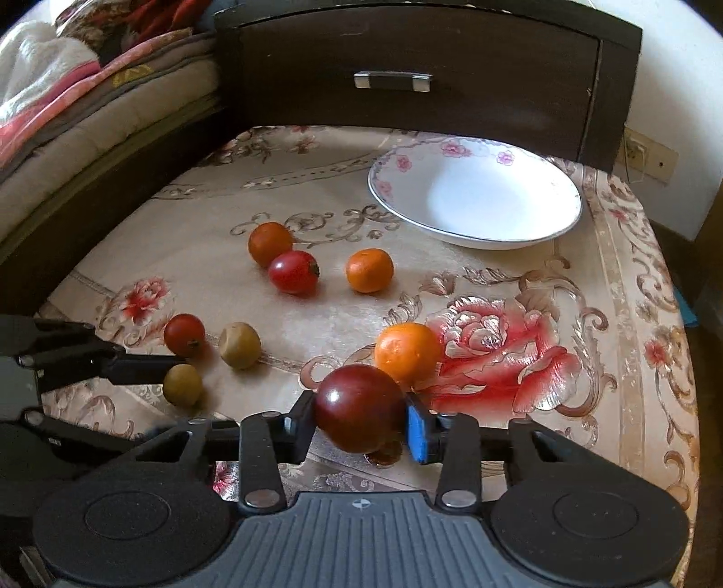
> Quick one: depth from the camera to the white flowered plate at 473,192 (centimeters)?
28.4 centimeters
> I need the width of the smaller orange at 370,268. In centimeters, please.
3.0 centimeters
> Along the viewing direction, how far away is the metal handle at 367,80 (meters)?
0.320 meters
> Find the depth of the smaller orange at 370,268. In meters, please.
0.209 meters
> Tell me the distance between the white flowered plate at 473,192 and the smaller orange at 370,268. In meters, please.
0.150 meters
